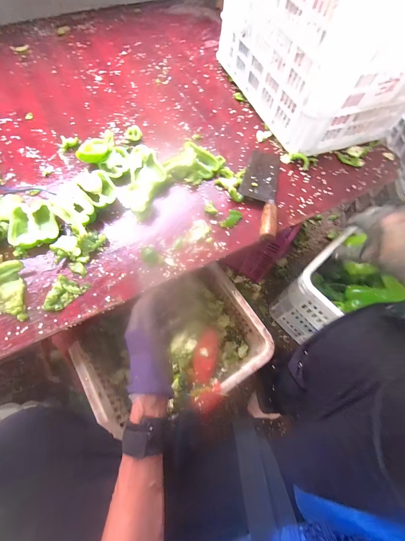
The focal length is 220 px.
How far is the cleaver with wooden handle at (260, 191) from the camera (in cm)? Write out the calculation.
Edges: (263, 151), (260, 237)
Real size: about 19.4 cm
Size in pixels = sqrt((263 - 260)^2 + (237 - 151)^2) = 86 px
Depth = focal length * real size / size in pixels = 220 * 19.4 / 86 = 49.6 cm
